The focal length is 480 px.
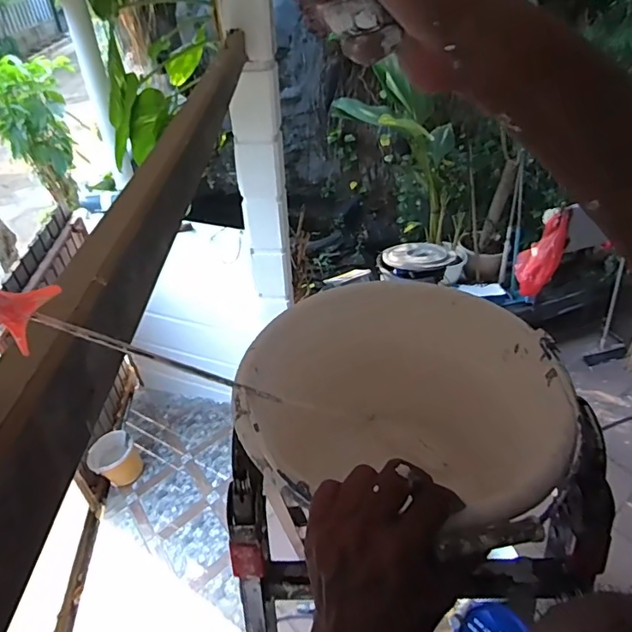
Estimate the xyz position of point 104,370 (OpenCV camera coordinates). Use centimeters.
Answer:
(-22.7, 5.8, 52.0)

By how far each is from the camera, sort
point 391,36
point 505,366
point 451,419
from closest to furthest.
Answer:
1. point 391,36
2. point 505,366
3. point 451,419

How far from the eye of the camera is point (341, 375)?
59.2 cm

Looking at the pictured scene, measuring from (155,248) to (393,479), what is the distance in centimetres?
53.5

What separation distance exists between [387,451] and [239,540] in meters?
0.213

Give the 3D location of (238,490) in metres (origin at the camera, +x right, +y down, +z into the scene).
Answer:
(-0.073, 0.163, 0.453)

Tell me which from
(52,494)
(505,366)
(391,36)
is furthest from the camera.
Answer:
(505,366)

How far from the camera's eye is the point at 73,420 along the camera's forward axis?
46.2 centimetres

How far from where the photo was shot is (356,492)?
318 millimetres

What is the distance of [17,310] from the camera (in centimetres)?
29.9

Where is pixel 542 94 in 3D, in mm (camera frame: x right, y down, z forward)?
(120, -117, 257)

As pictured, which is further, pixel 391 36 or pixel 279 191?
pixel 279 191

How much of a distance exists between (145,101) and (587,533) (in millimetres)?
2224

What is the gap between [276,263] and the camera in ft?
7.986

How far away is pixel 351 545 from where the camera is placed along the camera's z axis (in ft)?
0.982

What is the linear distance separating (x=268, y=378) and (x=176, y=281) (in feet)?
7.957

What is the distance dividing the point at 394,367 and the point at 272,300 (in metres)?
1.983

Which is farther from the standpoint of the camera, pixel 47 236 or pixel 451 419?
pixel 47 236

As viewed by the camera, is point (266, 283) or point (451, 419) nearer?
point (451, 419)

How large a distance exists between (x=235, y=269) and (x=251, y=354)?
2020 millimetres

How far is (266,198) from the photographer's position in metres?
2.266

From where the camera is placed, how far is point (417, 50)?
26.2 cm

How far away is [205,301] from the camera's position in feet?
9.108
